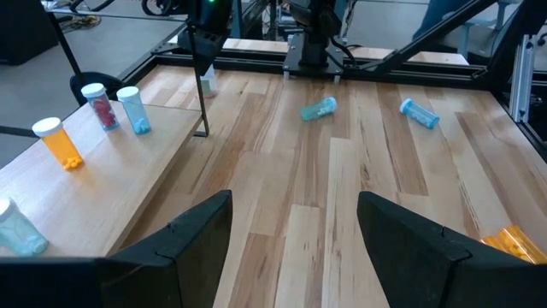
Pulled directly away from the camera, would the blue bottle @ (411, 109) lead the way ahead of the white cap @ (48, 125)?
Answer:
yes
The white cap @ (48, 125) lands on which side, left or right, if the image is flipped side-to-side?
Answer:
right
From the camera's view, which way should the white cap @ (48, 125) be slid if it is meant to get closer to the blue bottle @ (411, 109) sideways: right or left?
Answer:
right
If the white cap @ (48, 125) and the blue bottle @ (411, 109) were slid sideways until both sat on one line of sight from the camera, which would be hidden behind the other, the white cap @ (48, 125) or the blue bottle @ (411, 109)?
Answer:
the blue bottle
